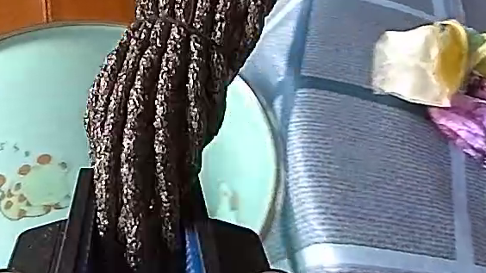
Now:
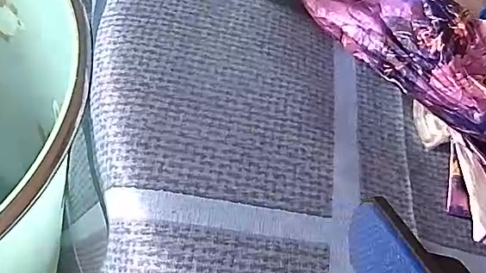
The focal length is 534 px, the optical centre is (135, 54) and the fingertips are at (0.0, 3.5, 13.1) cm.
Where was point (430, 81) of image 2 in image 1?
out of view
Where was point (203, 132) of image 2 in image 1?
[372, 205]
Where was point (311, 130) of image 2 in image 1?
[439, 203]
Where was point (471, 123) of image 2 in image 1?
out of view
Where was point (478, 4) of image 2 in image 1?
out of view
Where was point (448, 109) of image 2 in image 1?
out of view
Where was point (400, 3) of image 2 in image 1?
out of view
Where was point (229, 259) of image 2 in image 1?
out of view
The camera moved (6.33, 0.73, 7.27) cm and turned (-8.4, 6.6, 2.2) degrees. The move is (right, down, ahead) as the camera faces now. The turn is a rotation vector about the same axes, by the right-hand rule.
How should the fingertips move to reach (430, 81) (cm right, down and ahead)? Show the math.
In image 1: out of view, so can't triangulate
Depth by eye ~ 16.4 cm
Right of the camera ~ 10.2 cm
Down from the camera ~ 1.0 cm
From the fingertips = (right, down, depth) - fingertips = (10.2, 1.0, 16.4) - (0.0, 3.5, 13.1) = (10.2, -2.5, 3.3) cm
Between the fingers? no
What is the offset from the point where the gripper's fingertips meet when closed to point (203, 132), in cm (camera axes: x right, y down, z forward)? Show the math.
In image 1: (372, 205)
Lens distortion: too large to triangulate
Depth by eye ~ 17.1 cm
Right of the camera = (x - centre x) * depth / focal length = (203 - 135) * 17.1 / 534 = 2.2 cm
Down from the camera = (y - centre y) * depth / focal length = (132 - 54) * 17.1 / 534 = 2.5 cm
From the fingertips = (right, down, depth) - fingertips = (2.2, 2.5, 17.1) - (0.0, 3.5, 13.1) = (2.2, -1.0, 4.0) cm
Between the fingers? no
